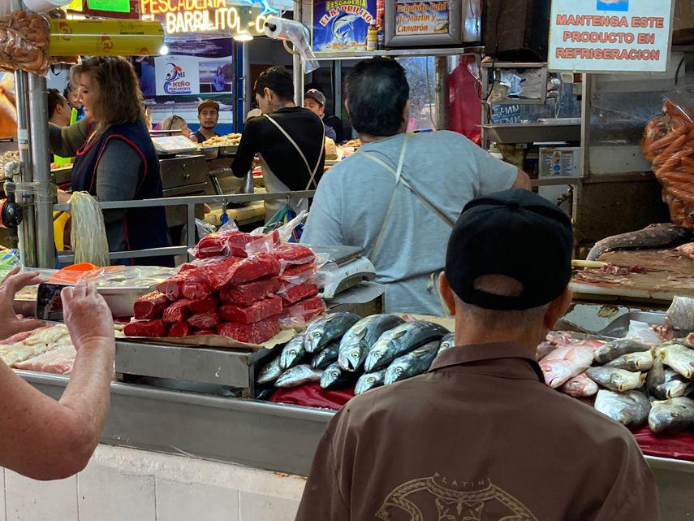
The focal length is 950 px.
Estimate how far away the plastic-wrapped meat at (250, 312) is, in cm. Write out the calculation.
Opposite edges: (219, 316), (283, 306)
True size ≈ 19.0 cm
Size in pixels = √((283 − 219)² + (316 − 306)²) = 65 px
Depth = focal length × true size ÷ size in pixels = 950 × 19.0 ÷ 65 = 277.7 cm
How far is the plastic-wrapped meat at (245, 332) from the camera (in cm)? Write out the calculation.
Opposite edges: (217, 333), (280, 325)
True size ≈ 18.8 cm
Size in pixels = √((280 − 217)² + (333 − 325)²) = 64 px
Depth = focal length × true size ÷ size in pixels = 950 × 18.8 ÷ 64 = 279.1 cm
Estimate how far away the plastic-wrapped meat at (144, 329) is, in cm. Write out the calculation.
Opposite edges: (122, 329), (166, 328)
True size ≈ 13.0 cm
Size in pixels = √((166 − 122)² + (329 − 328)²) = 44 px
Depth = focal length × true size ÷ size in pixels = 950 × 13.0 ÷ 44 = 280.7 cm
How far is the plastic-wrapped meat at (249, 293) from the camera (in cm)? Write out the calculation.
Opposite edges: (219, 299), (279, 286)
True size ≈ 18.4 cm
Size in pixels = √((279 − 219)² + (299 − 286)²) = 61 px
Depth = focal length × true size ÷ size in pixels = 950 × 18.4 ÷ 61 = 286.6 cm
